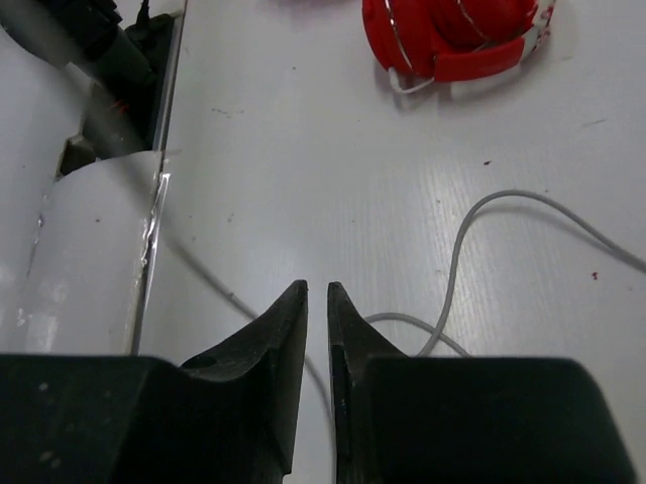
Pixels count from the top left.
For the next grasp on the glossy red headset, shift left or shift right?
Horizontally, the glossy red headset is offset from the gripper to the right.
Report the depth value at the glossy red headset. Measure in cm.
The camera is separated from the glossy red headset by 30.2 cm.
